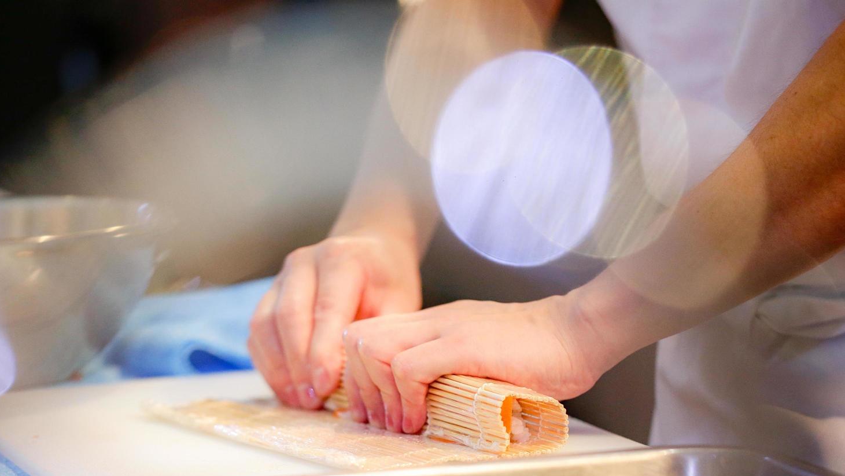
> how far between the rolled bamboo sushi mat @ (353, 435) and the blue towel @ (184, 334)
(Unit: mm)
221 mm
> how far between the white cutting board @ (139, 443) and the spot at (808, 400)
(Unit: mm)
375 mm
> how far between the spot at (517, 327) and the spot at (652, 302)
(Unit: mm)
74 mm
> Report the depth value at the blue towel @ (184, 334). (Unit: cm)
89.0 cm
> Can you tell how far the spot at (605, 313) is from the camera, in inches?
25.8 in
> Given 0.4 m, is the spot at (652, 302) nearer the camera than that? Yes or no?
no
